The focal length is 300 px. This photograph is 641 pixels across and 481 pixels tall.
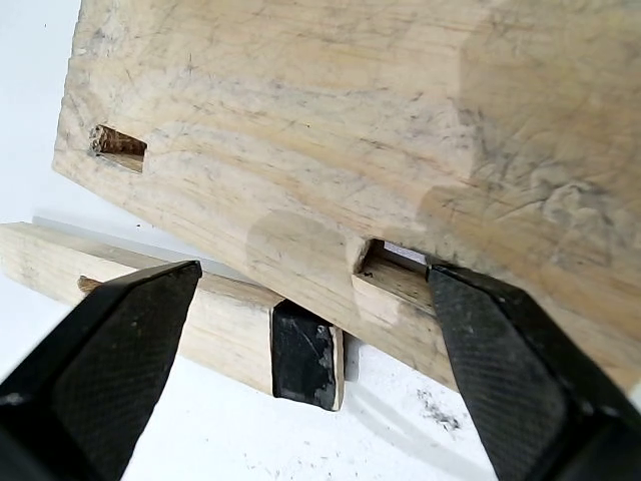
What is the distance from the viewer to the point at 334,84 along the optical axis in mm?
99

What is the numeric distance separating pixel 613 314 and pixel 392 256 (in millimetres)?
58

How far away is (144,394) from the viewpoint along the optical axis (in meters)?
0.072

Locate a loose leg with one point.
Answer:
(225, 329)

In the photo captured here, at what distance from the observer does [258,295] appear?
0.127m

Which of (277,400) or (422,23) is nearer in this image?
(422,23)

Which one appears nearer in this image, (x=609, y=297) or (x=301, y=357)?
(x=609, y=297)

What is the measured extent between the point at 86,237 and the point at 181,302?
142 millimetres

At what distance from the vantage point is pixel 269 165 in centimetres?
10.8

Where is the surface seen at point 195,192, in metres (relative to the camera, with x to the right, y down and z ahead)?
(-0.051, -0.026, 0.123)

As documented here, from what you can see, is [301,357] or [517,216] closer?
[517,216]

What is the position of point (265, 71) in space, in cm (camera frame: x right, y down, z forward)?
(-1.9, -6.4, 10.6)

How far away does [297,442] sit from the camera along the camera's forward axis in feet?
0.459

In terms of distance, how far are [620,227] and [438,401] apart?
0.260 ft

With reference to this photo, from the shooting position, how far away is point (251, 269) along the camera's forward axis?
116mm

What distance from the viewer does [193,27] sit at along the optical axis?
0.114 m

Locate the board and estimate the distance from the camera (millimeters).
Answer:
[351,130], 96 millimeters

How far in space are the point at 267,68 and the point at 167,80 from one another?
0.154 ft

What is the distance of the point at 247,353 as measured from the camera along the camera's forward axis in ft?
0.424
